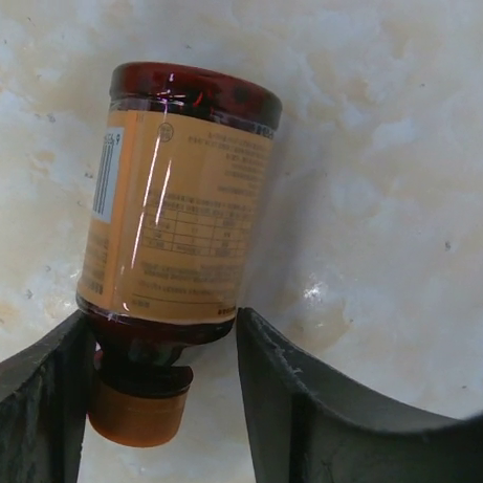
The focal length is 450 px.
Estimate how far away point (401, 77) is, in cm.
13.4
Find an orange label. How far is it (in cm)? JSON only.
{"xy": [182, 162], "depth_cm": 11.0}
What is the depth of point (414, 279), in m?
0.143
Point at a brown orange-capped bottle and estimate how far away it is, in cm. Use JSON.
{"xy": [195, 117], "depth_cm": 10.8}
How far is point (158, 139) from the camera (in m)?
0.109
